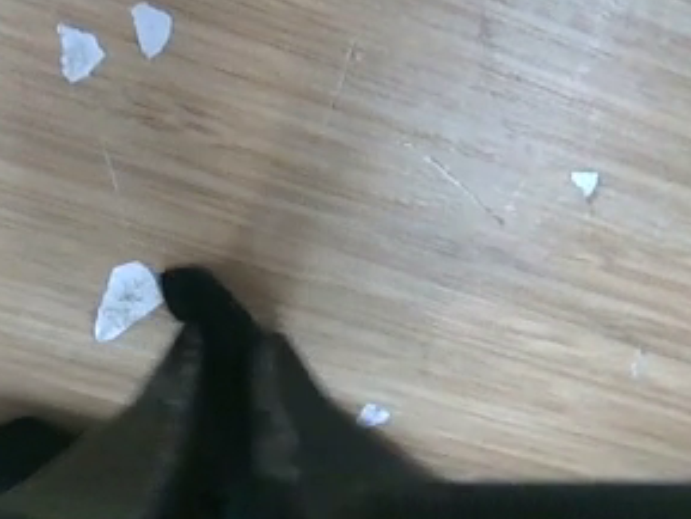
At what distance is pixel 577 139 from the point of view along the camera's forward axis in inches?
5.35

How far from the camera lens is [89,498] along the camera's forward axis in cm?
7.8

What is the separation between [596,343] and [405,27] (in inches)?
2.54

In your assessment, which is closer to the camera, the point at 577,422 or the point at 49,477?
the point at 49,477

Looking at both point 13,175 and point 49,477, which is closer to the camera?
point 49,477

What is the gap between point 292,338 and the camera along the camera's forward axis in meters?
0.15

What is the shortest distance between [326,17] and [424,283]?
46 millimetres

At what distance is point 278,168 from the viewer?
13.4 centimetres

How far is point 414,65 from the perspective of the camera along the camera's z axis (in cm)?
12.7

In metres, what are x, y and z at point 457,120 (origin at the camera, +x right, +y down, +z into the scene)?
(0.015, -0.019, 0.132)

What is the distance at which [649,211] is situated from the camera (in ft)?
0.47

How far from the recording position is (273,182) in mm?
135

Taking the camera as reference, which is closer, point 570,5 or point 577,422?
point 570,5

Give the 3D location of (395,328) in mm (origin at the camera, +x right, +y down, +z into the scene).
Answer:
(8, 11, 152)

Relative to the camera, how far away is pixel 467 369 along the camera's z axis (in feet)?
0.52

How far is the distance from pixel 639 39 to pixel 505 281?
0.04m

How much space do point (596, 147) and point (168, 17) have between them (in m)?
0.06

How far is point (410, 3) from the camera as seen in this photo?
0.12 metres

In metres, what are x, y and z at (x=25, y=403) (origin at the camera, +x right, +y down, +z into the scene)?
(-0.054, 0.024, 0.155)

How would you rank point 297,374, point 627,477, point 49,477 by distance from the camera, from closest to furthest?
point 49,477
point 297,374
point 627,477

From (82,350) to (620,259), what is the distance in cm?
8.6

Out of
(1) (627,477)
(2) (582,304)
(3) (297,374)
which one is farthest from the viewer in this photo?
(1) (627,477)

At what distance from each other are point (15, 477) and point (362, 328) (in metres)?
0.06
